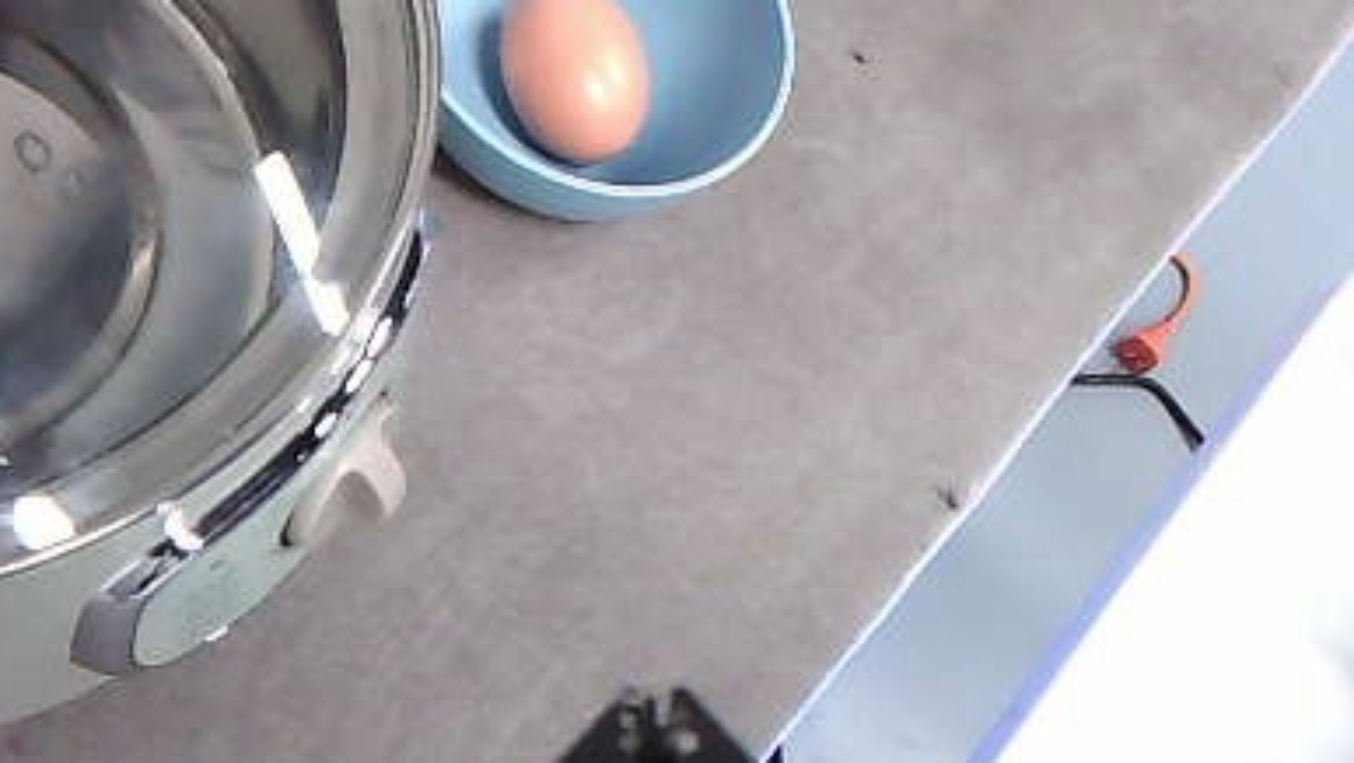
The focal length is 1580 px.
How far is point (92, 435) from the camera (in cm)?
38.6
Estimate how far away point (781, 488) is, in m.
0.484
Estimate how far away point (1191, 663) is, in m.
0.500
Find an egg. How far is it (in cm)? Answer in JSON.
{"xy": [579, 68], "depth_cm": 46.9}
